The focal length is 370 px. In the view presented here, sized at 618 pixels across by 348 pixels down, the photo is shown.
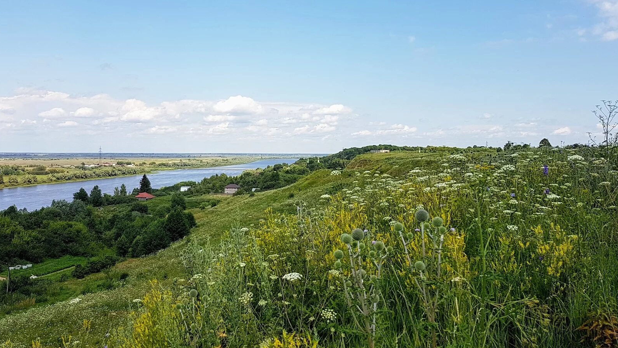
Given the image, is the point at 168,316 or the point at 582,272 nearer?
the point at 168,316

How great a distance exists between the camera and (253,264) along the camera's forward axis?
4.24m

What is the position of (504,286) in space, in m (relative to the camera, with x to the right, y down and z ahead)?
(1.72, 1.00, 3.45)

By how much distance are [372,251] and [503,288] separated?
170 centimetres

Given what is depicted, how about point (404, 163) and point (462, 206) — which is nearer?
point (462, 206)

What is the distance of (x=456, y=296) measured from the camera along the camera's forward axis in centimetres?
250

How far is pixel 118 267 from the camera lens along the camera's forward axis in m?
48.2

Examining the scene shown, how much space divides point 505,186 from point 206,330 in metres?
5.95

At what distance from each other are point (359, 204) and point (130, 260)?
185 ft

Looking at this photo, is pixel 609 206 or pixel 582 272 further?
pixel 609 206

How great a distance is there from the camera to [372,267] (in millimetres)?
3588

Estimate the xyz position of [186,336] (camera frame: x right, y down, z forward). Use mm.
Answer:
(-1007, 1325, 2990)

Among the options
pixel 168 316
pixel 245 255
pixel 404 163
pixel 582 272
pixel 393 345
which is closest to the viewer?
pixel 393 345

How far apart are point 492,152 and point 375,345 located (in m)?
9.21

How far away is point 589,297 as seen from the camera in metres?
3.14

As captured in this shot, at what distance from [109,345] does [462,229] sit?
447 cm

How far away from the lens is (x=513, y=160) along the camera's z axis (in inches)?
369

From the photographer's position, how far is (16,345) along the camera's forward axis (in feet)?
56.5

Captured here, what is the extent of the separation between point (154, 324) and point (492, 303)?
2.63 m

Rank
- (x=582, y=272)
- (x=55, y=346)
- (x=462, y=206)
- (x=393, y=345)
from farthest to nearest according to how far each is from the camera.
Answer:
1. (x=55, y=346)
2. (x=462, y=206)
3. (x=582, y=272)
4. (x=393, y=345)

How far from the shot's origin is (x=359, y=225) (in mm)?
4926

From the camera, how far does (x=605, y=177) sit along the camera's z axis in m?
7.08

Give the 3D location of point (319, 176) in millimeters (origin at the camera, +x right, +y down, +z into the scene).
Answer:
(1062, 300, 40375)
